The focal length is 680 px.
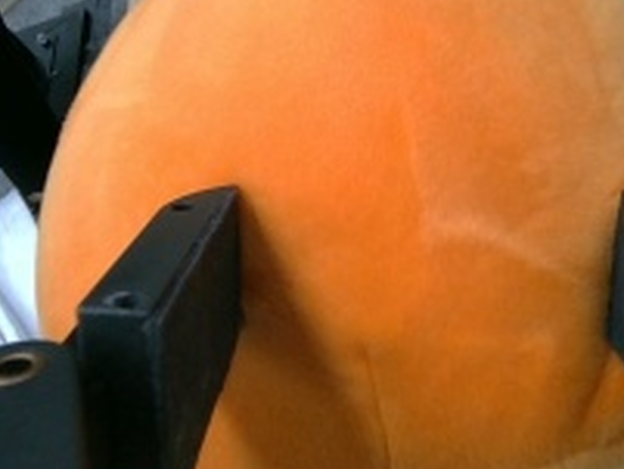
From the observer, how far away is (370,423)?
0.096 metres

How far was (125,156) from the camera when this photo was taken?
0.350 feet

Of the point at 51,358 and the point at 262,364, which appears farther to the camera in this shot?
the point at 262,364

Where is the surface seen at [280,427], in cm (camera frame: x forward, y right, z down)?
(9.9, -0.4, 2.7)

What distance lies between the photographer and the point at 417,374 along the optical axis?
0.095 meters

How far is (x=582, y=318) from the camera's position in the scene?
9.6 cm

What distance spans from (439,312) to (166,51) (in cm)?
6.0

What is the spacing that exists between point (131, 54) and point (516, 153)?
0.221 ft

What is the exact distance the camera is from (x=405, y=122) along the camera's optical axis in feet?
0.312

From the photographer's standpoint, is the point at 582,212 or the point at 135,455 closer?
the point at 135,455

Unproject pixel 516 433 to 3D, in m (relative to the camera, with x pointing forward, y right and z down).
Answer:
(0.095, 0.029, 0.028)

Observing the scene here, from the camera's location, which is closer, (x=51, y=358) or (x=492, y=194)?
(x=51, y=358)

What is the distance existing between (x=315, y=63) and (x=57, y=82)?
1397mm

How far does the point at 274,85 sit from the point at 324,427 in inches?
1.96

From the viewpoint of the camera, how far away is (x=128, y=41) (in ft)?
0.398

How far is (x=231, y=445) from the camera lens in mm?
100

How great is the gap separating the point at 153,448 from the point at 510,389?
0.164ft

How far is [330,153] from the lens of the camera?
0.319 feet

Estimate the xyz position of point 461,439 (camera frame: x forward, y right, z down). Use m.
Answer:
(0.095, 0.021, 0.029)

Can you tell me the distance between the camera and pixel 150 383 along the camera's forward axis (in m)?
0.068
